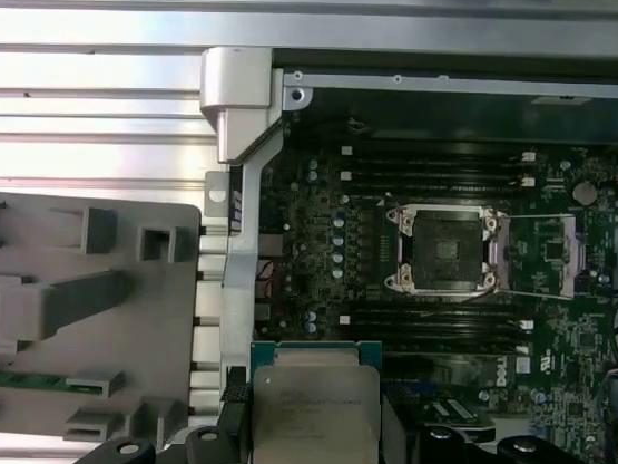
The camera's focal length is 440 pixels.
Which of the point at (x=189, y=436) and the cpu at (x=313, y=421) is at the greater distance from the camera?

The cpu at (x=313, y=421).

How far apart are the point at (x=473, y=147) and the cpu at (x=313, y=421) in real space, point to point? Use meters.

0.30 meters.

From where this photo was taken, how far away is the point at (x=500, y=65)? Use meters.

0.23 meters.

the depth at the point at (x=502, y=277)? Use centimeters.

36 centimeters.

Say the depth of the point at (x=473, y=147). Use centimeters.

38 centimeters.

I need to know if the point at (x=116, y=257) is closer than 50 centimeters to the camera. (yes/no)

Yes.

